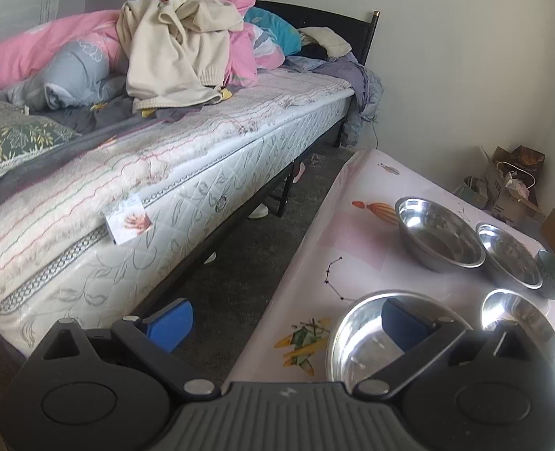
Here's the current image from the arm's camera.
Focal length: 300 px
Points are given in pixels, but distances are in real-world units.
Prompt: how far the spot at (113, 22) from the spot at (263, 238)
Answer in a sentence.
Response: distance from the spot at (113, 22) to the spot at (263, 238) is roughly 942 millimetres

Prompt: Say which is nearer to the lens: the spot at (267, 129) or the spot at (128, 256). Answer in a sentence.
Response: Looking at the spot at (267, 129) and the spot at (128, 256), the camera sits closer to the spot at (128, 256).

Prompt: In terms of depth, which comes first from the camera: the spot at (74, 227) or the spot at (152, 98)? Answer in a sentence.
Response: In this photo, of the spot at (74, 227) and the spot at (152, 98), the one closer to the camera is the spot at (74, 227).

Prompt: does the spot at (431, 203) exceed 200 millimetres in distance from the camera
Yes or no?
Response: yes

Prompt: Give the depth of the spot at (263, 238) relative to the camera. Answer in a sentence.
Response: The distance between the camera and the spot at (263, 238) comes out to 1108 millimetres.

Prompt: distance camera the spot at (113, 22)
Tell me briefly.
Response: The depth of the spot at (113, 22) is 651 millimetres.

Prompt: So how far is the spot at (128, 256) from the spot at (74, 227)? Answer in a sentence.
Response: The estimated distance from the spot at (74, 227) to the spot at (128, 256) is 148 millimetres.

